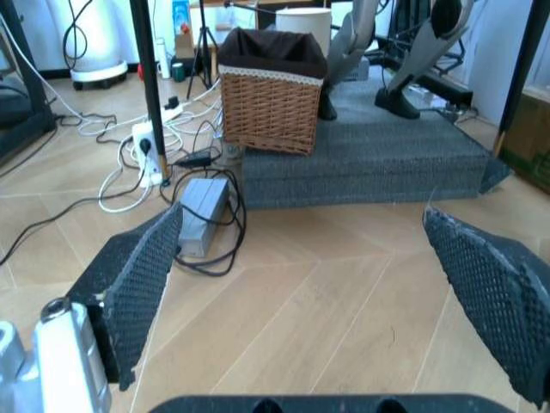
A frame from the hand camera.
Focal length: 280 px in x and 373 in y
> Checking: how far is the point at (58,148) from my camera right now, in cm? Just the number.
133.7
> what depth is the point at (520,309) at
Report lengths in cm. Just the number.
7.6
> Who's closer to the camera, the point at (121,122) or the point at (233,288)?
point at (233,288)
